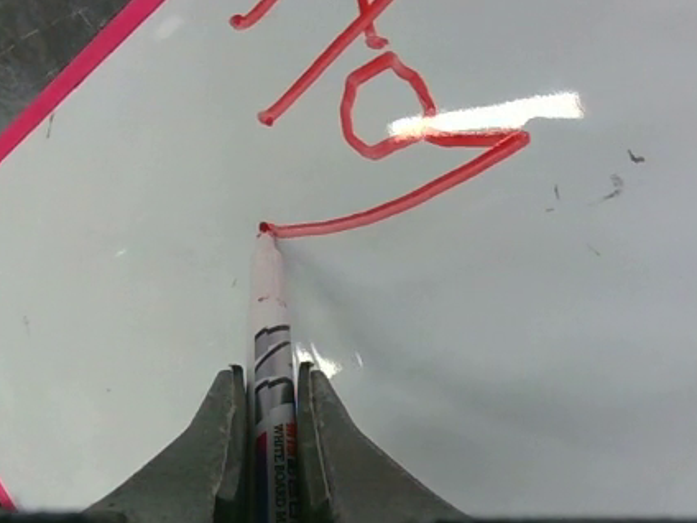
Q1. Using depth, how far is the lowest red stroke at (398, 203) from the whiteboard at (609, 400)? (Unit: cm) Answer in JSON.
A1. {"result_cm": 6.6}

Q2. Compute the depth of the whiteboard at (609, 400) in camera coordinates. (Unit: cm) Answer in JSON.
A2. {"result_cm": 16.6}

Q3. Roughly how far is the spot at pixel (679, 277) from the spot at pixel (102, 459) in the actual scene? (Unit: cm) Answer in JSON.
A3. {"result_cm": 18.2}

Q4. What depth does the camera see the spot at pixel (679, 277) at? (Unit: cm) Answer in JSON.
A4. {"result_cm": 15.5}

